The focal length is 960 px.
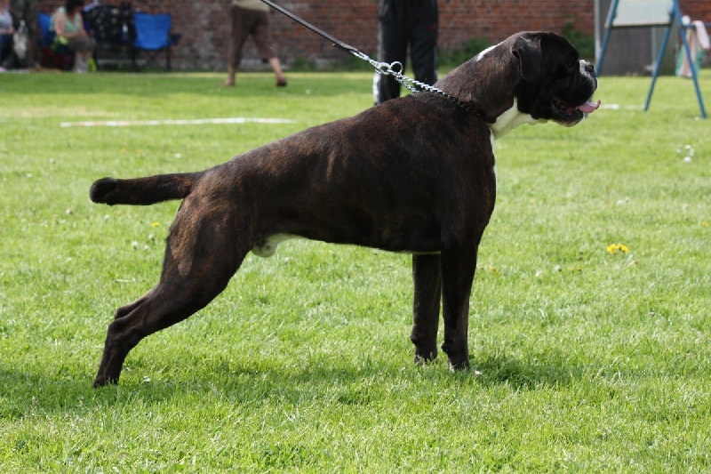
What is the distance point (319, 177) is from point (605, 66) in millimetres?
21655

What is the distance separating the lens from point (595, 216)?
7.54 meters

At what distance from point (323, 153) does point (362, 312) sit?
1447 mm

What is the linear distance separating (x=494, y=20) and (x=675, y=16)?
12578 mm

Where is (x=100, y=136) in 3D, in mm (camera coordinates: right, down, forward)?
(-3068, -1210, 11602)

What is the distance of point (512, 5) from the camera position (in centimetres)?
2575

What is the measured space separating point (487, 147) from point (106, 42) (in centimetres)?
2184

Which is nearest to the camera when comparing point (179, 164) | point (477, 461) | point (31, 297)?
point (477, 461)

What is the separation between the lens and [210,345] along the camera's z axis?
184 inches

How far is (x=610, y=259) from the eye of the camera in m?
6.33

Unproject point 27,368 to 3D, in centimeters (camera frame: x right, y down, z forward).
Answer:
(-147, 59, 431)

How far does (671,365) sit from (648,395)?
47 cm

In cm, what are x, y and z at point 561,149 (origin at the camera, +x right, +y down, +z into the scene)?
(233, -98, 1088)

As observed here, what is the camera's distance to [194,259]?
12.7 feet

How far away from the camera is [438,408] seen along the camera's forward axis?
3.81 m

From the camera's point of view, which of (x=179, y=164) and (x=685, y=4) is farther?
(x=685, y=4)

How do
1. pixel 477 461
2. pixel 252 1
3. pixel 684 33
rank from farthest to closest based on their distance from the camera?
1. pixel 252 1
2. pixel 684 33
3. pixel 477 461

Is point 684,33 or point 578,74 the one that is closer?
point 578,74

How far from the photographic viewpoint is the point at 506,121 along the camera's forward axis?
4262 millimetres

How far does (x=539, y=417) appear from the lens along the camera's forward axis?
3.71 m

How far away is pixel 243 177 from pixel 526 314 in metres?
1.98

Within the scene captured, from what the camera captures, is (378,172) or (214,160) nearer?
(378,172)

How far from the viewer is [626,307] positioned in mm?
5273
